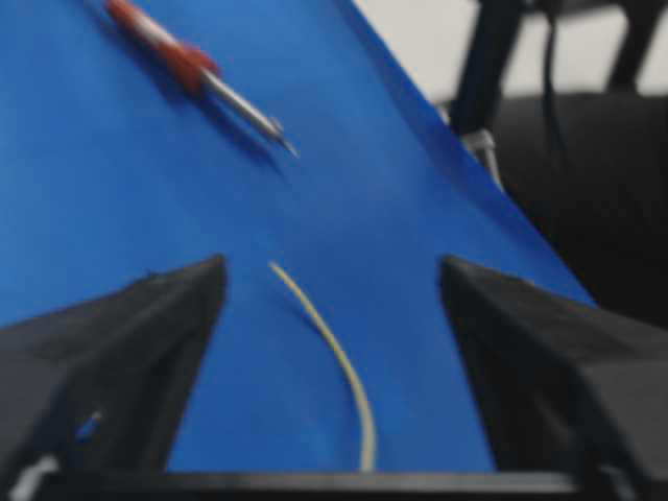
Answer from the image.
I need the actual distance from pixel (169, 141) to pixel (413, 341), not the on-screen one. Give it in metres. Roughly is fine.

0.21

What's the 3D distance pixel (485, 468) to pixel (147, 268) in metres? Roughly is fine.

0.20

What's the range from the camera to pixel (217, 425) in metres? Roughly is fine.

0.31

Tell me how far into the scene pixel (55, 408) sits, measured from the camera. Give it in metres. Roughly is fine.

0.09

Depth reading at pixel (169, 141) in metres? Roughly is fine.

0.43

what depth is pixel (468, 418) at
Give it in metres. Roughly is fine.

0.32

